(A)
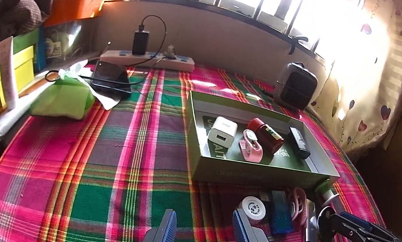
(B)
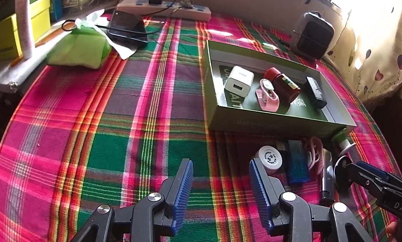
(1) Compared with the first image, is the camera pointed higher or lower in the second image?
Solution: lower
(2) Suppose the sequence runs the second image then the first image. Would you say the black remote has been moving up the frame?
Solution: no
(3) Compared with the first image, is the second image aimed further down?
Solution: yes
